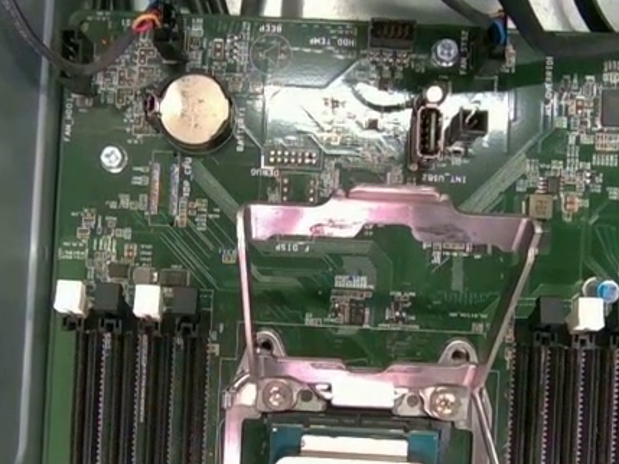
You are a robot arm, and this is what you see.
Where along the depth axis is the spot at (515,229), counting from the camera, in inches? 4.6in from the camera.
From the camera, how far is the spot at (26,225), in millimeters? Maybe 157mm.
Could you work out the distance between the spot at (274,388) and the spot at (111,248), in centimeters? Roughly 6.2cm in a straight line.
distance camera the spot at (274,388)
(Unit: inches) 6.1in or so.
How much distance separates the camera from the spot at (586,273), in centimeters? Depth: 16.3cm.
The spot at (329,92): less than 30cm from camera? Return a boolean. true
